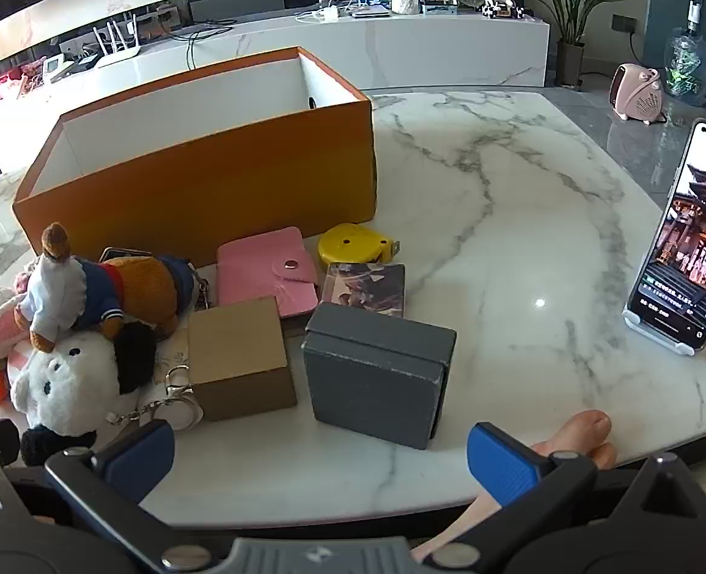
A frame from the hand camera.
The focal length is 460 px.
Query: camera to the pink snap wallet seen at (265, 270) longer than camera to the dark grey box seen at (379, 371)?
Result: yep
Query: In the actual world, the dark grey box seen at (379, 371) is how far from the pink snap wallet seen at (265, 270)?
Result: about 6.5 inches
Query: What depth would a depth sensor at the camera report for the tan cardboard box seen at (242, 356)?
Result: about 10.0 inches
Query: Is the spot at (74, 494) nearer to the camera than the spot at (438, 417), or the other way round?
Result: the spot at (74, 494)
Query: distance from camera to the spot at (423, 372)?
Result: about 8.1 inches
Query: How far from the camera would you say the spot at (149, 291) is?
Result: about 11.1 inches
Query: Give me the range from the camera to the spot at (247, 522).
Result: about 8.6 inches
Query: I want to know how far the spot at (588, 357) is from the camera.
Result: about 11.5 inches
